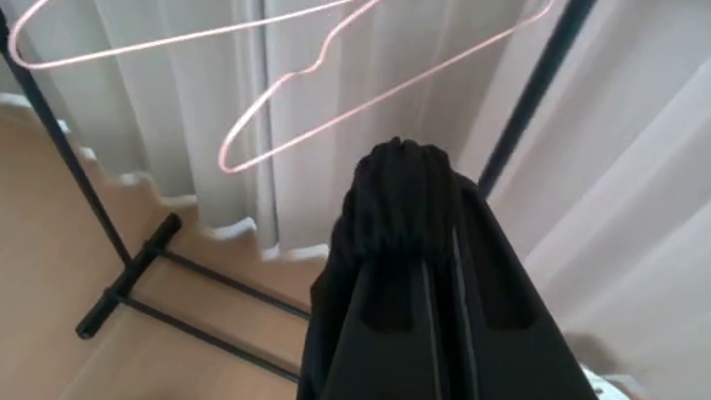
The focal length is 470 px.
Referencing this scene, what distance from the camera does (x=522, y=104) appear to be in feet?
1.377

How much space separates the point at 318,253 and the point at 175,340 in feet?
1.483

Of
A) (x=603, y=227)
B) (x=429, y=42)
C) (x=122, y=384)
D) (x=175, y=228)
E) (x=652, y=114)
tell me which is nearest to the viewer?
(x=652, y=114)

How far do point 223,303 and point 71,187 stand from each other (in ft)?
2.063

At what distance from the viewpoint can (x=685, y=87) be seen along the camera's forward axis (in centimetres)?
59.2

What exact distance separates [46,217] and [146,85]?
2.056 ft

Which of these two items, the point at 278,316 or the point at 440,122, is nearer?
the point at 440,122

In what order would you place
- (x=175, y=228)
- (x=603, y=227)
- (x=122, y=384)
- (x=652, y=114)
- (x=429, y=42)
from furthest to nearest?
1. (x=175, y=228)
2. (x=122, y=384)
3. (x=603, y=227)
4. (x=429, y=42)
5. (x=652, y=114)

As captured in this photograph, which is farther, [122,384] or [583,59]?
[122,384]

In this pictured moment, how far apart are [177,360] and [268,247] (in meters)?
0.375

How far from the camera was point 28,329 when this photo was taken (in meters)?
1.244

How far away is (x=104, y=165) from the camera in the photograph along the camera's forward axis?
148.7 centimetres

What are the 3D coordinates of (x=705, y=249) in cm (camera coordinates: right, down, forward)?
(62.6, 8.8, 78.3)

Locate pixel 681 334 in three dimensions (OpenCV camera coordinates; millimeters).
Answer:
(747, 308, 1007)

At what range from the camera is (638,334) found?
3.554ft

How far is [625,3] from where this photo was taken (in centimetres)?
57.7

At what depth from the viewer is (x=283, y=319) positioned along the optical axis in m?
1.337

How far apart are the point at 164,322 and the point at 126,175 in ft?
1.676

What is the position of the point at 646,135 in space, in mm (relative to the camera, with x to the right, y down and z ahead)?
(434, -97, 665)

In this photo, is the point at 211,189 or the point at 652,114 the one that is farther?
the point at 211,189

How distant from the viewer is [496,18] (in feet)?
2.078

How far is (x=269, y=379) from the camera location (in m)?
1.243

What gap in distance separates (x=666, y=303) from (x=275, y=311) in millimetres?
980
